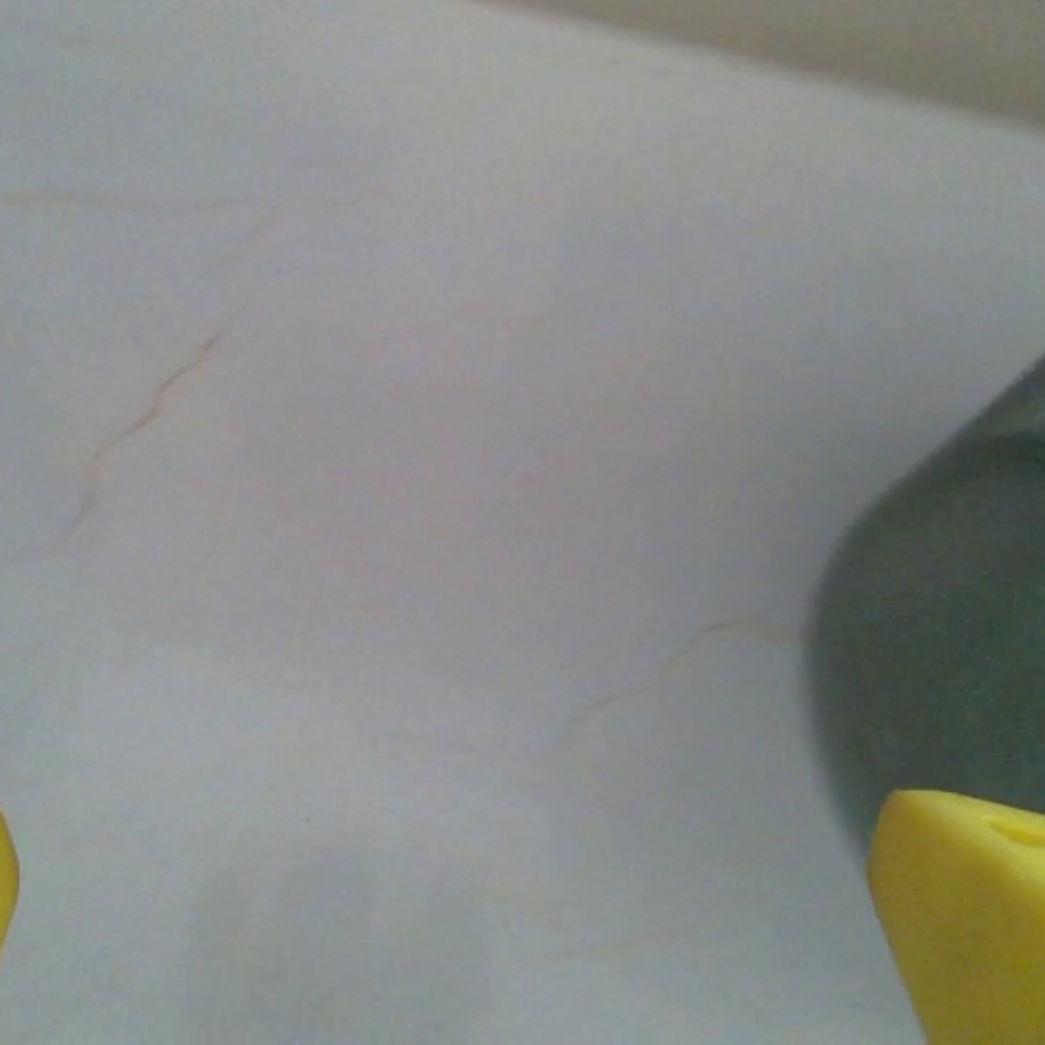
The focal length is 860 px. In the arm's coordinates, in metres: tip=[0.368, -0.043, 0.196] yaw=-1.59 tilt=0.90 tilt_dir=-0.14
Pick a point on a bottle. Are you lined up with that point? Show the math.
Bottle: pixel (963, 652)
Where the gripper would land if lowered straight down: (354, 894)
Error right in the picture ≈ 0.203 m
Error up in the picture ≈ 0.073 m
Picture right, in the arm's axes = (cos(yaw), sin(yaw)) = (cos(-1.59), sin(-1.59)) = (-0.019, -1.000)
Picture up, in the arm's axes = (-sin(yaw), cos(yaw)) = (1.000, -0.019)
Move = error right × picture right + error up × picture up = 0.203 × (-0.019, -1.000) + 0.073 × (1.000, -0.019) = (0.069, -0.204) m
New position = tip + move = (0.368, -0.043) + (0.069, -0.204) = (0.437, -0.247) m
Length of the move = √(0.069² + (-0.204)²) = 0.215 m
Lined up (within 0.02 m)? 0.215 ≥ 0.02, so no
